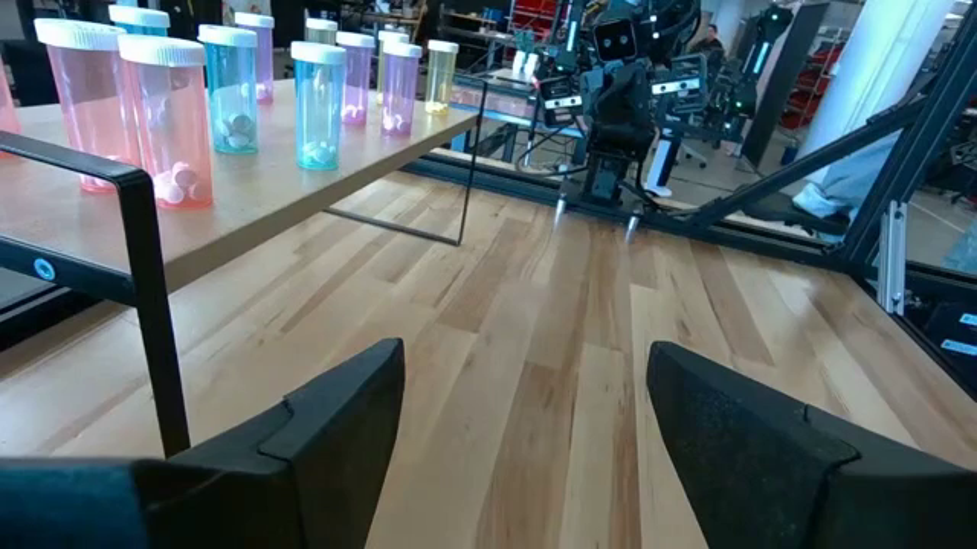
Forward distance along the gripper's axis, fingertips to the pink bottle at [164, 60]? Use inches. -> about 3.4 in
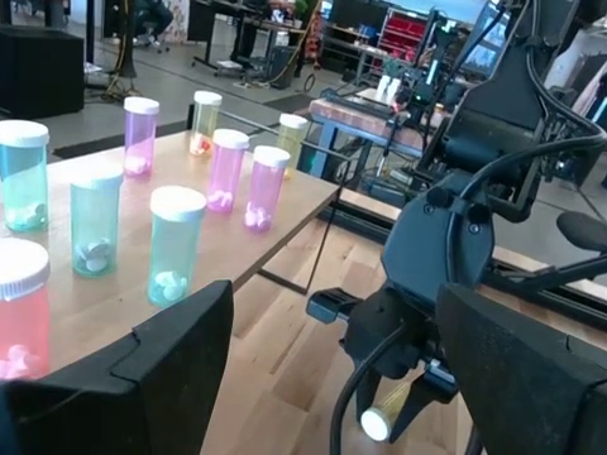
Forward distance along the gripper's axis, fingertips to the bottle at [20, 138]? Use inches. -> about 5.1 in
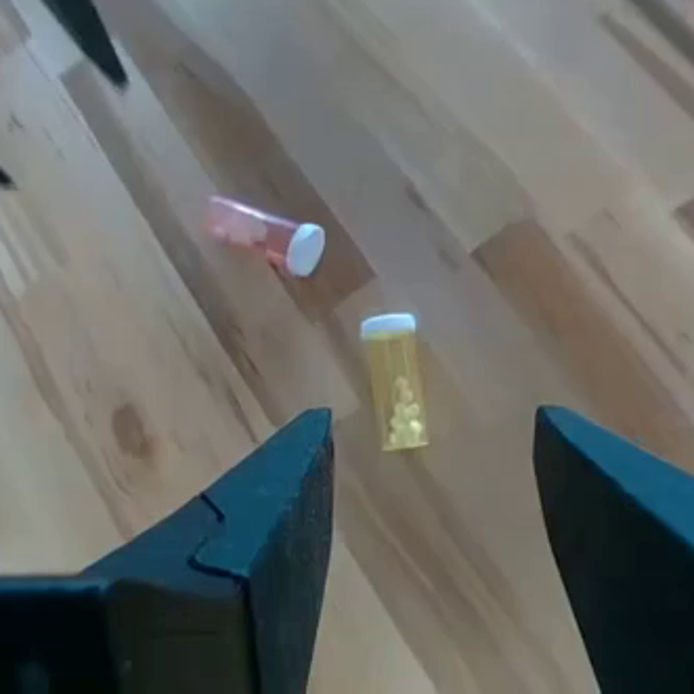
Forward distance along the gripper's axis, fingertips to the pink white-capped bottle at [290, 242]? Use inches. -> about 9.9 in
